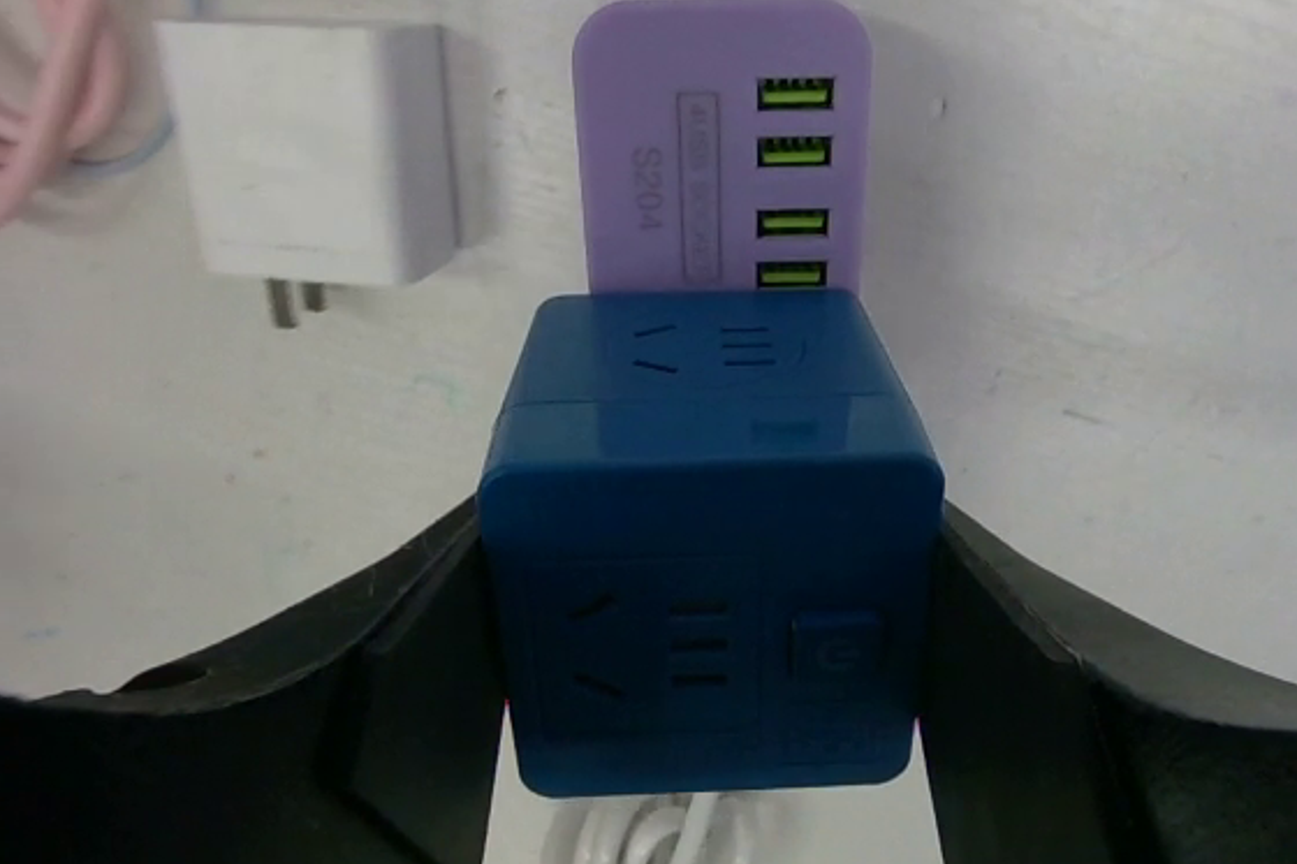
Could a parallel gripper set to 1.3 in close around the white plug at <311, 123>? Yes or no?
no
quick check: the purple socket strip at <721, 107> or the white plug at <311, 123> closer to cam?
the purple socket strip
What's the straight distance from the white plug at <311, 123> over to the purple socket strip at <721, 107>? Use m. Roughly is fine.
0.10 m
